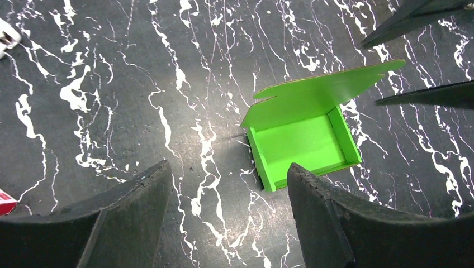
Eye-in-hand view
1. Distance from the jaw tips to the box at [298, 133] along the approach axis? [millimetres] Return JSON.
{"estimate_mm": 129}
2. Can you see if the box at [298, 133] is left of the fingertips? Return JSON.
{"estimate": false}
